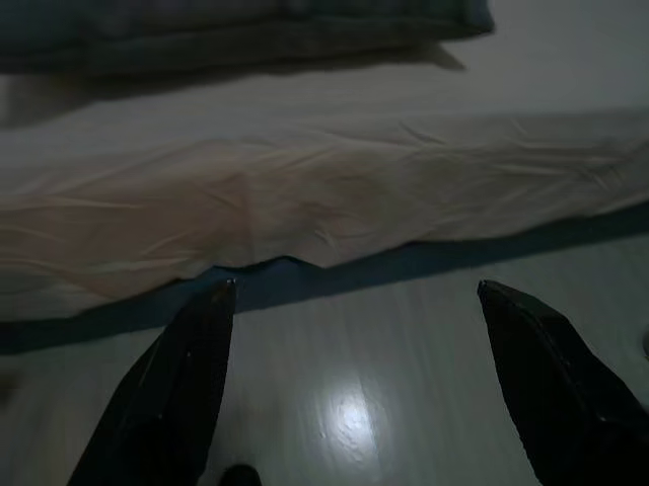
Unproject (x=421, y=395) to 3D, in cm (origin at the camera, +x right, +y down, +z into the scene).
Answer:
(16.3, 26.8, 67.5)

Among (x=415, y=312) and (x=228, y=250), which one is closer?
(x=228, y=250)

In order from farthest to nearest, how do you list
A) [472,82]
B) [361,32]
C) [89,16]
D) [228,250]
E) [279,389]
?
[279,389] → [228,250] → [472,82] → [361,32] → [89,16]

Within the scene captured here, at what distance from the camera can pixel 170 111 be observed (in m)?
0.340

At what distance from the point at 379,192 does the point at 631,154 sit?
0.277 meters

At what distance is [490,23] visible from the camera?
0.332 metres

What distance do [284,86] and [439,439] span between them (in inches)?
23.10

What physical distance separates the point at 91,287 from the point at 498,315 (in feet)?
1.479

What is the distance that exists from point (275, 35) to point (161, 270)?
0.931ft

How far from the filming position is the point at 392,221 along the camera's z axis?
44.5 cm

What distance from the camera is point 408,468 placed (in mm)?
626

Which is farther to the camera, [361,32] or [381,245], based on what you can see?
[381,245]

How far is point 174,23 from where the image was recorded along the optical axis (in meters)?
0.279

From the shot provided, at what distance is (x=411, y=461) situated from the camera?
2.071ft

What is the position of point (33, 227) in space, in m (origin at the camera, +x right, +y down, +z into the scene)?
(-0.253, -0.007, 0.352)

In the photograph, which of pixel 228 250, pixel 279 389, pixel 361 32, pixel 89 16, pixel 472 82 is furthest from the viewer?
pixel 279 389

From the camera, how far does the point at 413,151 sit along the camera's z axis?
36.7 centimetres

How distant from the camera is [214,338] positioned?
9.1 cm

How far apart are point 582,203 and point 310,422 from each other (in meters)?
0.501

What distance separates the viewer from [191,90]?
13.61 inches

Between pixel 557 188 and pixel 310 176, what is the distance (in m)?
0.284

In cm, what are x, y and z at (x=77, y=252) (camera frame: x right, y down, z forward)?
(-23.8, 1.7, 39.1)

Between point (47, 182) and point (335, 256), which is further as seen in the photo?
point (335, 256)
